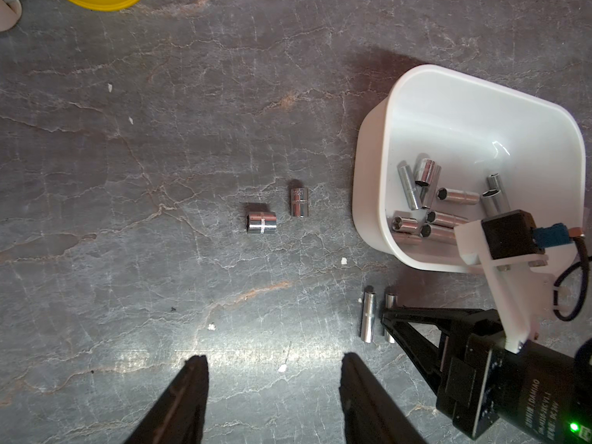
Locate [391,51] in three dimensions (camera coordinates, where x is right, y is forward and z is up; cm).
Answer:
(10.6, 30.0, 17.8)

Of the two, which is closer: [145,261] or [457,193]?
[145,261]

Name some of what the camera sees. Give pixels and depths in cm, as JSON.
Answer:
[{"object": "tabletop", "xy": [105, 269], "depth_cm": 20.4}, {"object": "storage box", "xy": [371, 157], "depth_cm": 24.1}, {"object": "slim socket", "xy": [389, 300], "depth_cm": 29.5}]

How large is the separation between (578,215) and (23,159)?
1.712ft

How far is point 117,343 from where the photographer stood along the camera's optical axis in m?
0.21

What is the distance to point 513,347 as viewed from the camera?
19.5 centimetres

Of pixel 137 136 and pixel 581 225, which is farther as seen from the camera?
pixel 581 225

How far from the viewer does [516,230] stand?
0.20 meters

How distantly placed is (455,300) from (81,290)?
15.30 inches

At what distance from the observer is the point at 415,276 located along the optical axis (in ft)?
1.02

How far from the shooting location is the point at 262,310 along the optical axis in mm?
250

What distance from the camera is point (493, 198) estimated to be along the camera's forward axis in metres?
0.33

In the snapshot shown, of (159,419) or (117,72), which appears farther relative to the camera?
(117,72)

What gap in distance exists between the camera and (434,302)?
321mm

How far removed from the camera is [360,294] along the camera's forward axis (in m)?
0.29

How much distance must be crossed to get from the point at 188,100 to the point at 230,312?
0.608 ft

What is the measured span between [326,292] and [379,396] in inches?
7.84

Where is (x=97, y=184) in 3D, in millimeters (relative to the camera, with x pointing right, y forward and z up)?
(-165, 202, 29)
